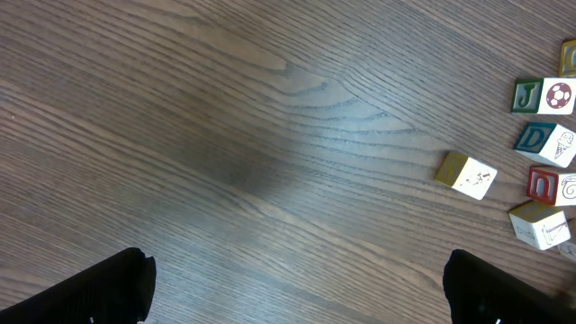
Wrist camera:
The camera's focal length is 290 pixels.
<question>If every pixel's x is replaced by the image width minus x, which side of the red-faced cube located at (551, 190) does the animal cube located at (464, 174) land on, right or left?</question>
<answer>right</answer>
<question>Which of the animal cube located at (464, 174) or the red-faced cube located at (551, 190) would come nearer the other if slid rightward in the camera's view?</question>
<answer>the animal cube</answer>
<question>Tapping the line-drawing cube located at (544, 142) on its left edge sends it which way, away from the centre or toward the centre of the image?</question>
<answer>away from the centre</answer>
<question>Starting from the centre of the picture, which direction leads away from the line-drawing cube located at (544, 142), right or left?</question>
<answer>left</answer>
